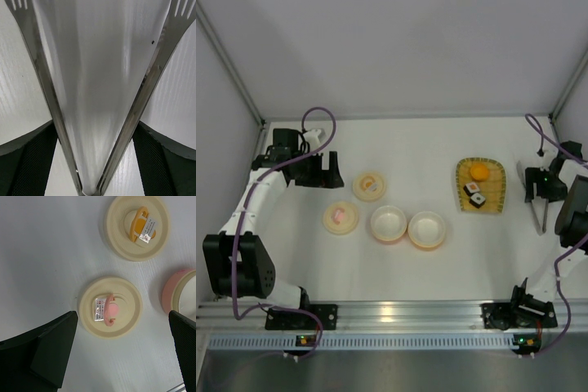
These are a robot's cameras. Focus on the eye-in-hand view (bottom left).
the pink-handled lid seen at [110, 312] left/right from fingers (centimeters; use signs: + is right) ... -1.9
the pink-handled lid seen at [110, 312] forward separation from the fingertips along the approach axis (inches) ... 2.9
